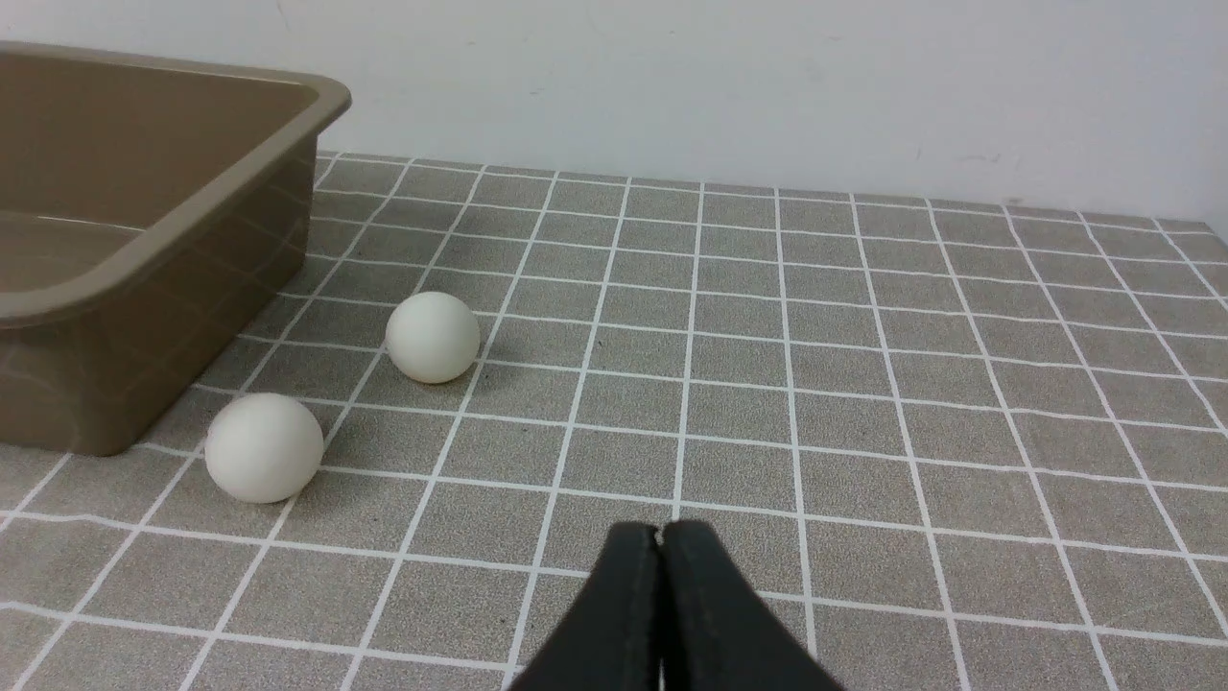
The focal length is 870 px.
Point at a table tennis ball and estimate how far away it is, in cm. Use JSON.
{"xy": [266, 440], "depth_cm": 31.0}
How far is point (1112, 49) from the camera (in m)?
0.506
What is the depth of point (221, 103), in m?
0.436
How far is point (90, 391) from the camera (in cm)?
31.7
